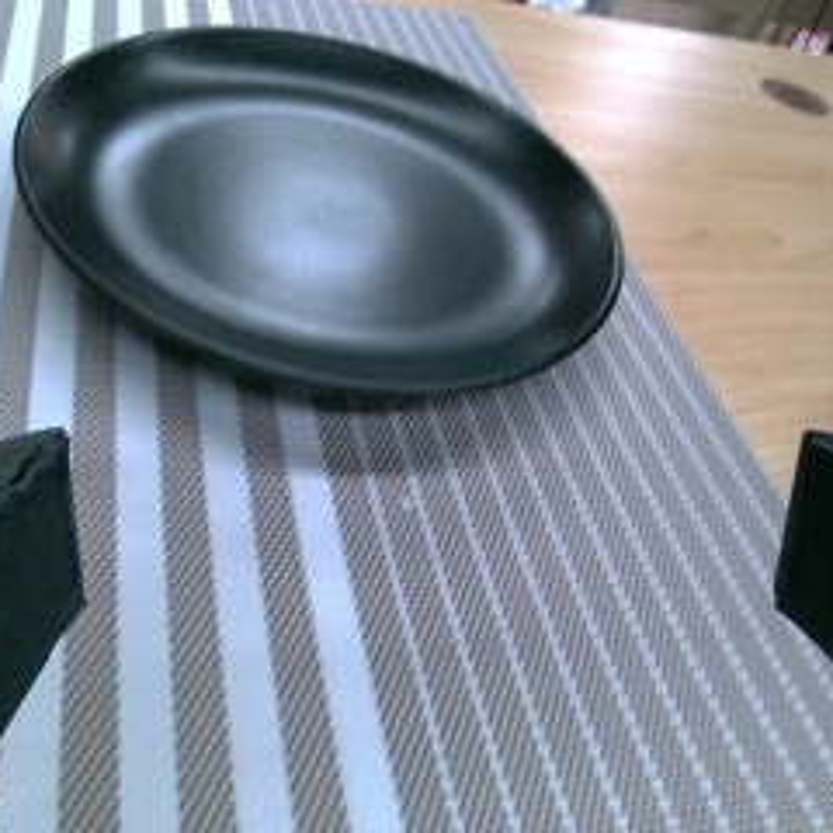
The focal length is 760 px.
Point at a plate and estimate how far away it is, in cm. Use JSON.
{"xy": [314, 206], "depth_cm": 29.3}
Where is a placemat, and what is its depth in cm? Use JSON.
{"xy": [428, 626], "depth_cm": 18.9}
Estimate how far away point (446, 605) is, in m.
0.194
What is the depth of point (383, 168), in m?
0.321
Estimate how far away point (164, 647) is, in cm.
17.1
